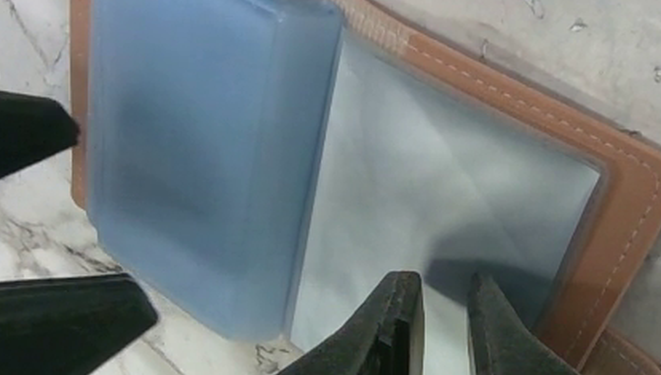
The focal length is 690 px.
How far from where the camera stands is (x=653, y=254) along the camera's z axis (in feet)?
0.41

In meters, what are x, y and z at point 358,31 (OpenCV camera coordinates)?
(0.006, -0.033, 0.147)

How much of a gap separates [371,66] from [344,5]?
0.01 m

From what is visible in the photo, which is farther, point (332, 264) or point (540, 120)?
point (332, 264)

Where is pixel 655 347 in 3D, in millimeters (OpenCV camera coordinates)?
(66, 32, 130)

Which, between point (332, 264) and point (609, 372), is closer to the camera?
point (609, 372)

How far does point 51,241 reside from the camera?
0.27 metres

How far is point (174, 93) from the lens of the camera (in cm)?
16.9

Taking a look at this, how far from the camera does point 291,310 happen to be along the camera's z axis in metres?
0.19

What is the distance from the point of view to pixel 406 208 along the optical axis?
0.499 feet

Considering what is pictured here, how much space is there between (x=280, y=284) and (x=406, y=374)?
78 mm

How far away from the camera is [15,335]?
13.4cm

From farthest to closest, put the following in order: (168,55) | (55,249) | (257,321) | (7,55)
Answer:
(55,249) > (7,55) > (257,321) > (168,55)

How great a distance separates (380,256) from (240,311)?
1.79 inches

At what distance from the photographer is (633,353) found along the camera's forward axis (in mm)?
134

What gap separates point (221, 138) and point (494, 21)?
6.9cm

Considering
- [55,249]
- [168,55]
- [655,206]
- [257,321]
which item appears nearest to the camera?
[655,206]

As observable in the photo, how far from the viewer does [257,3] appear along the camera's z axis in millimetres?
145

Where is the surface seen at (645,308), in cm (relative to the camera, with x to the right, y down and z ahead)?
(6.3, 2.4, 12.9)

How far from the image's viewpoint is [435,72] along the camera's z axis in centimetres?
13.8

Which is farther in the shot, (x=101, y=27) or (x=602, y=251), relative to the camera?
(x=101, y=27)

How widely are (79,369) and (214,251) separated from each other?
4.4 centimetres

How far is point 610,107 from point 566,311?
4.3 centimetres
